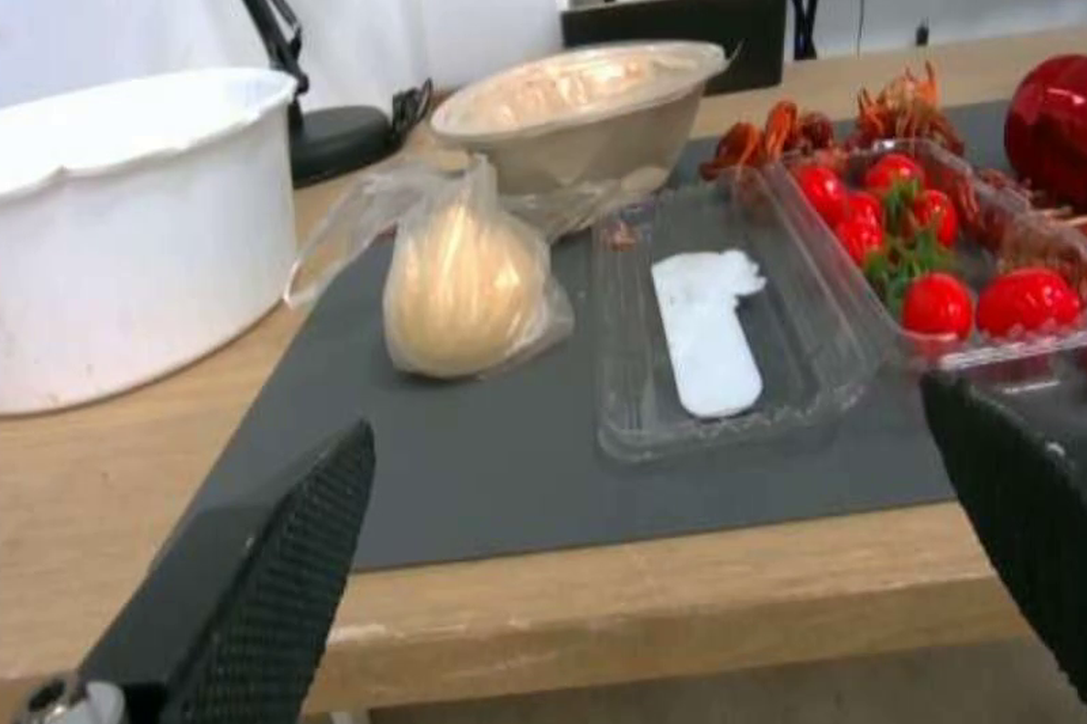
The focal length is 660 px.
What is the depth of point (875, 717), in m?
1.031
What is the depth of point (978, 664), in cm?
108.4
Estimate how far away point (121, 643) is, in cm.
7.5
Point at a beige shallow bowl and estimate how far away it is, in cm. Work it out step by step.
Pixel: (617, 117)
Edge pixels: (432, 126), (694, 115)
Size in pixels = √((694 - 432)² + (126 - 115)²) = 262 px
Physical size ≈ 16.5 cm
Depth = focal length · physical size / size in pixels = 660 · 16.5 / 262 = 41.6 cm
